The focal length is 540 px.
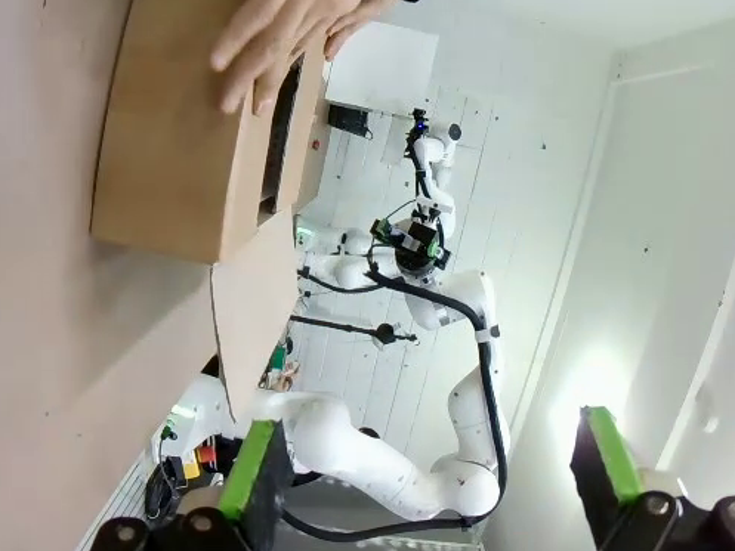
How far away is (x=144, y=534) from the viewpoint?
0.088m

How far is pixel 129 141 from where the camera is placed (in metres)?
0.348

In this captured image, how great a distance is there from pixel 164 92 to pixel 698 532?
0.371 m

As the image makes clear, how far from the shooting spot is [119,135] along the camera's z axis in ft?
1.141

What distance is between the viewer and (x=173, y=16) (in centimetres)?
32.0

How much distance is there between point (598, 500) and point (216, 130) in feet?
1.045

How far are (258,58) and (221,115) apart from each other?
48 mm

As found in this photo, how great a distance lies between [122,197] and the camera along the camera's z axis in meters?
0.359

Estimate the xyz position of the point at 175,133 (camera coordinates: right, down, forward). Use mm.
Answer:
(-133, -97, 345)

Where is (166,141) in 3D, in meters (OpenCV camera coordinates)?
(-0.140, -0.092, 0.346)

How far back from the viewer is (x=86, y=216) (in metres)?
0.367

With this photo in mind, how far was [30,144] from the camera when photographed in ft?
0.882

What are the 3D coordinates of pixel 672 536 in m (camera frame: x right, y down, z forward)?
(0.058, 0.051, 0.084)

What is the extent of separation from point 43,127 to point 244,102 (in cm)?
13.3

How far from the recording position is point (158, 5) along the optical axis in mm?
318

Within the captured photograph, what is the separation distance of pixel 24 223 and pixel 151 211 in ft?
0.315

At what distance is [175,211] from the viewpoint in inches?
14.17

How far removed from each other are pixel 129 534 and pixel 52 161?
28.9cm
